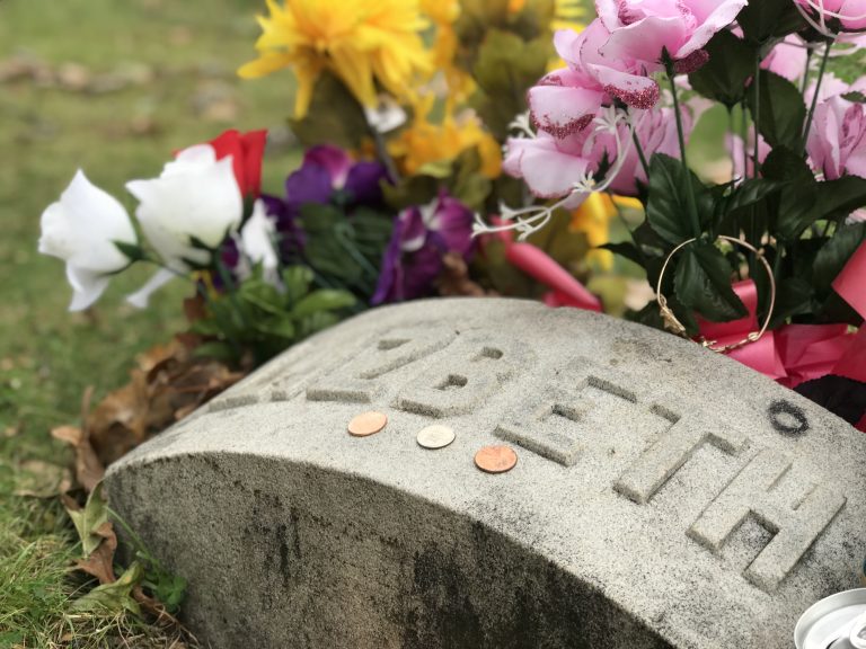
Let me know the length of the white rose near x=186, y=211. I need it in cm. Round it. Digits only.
10
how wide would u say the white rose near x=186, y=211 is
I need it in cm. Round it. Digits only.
7
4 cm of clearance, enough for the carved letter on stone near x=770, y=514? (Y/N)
N.
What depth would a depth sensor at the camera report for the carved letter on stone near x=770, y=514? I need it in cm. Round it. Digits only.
69
